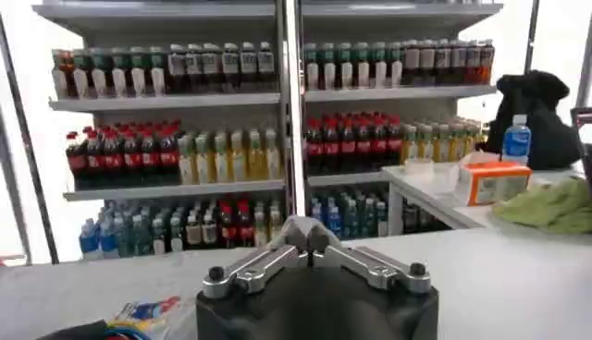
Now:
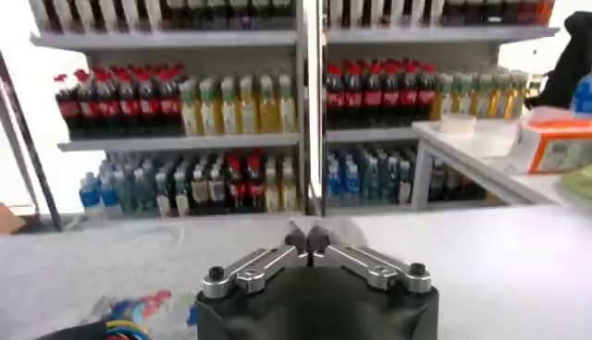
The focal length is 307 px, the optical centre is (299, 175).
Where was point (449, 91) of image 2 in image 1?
[413, 139]
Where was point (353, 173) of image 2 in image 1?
[335, 213]
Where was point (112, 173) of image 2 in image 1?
[111, 219]
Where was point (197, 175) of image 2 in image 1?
[191, 219]
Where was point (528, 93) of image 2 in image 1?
[482, 139]
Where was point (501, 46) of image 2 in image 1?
[458, 101]
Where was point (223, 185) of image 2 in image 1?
[215, 228]
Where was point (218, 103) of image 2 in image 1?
[212, 154]
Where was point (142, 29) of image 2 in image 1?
[147, 93]
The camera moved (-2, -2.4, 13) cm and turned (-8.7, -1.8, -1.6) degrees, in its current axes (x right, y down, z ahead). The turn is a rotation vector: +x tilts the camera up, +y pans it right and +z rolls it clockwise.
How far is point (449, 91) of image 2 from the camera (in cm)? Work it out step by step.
Match in image 1: (413, 139)
Lens distortion: small
With the camera's turn undone = (413, 139) rotated by (8.7, 1.8, 1.6) degrees = (429, 93)
Parallax in x = 429 - 449 = -20 px
Pixels from centre = 429 - 299 = 130 px
Depth = (focal length · move right - pixels from centre · move ahead) / parallax = (307 · (-2) - 130 · 13) / (-20) = (-614 - 1690) / (-20) = -2304 / (-20) = 115.2 cm
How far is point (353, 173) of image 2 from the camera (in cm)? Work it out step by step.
Match in image 1: (335, 213)
Lens distortion: small
With the camera's turn undone = (335, 213) rotated by (8.7, 1.8, 1.6) degrees = (344, 167)
Parallax in x = 344 - 353 = -9 px, too small to triangulate
Estimated depth ≈ 123.3 cm
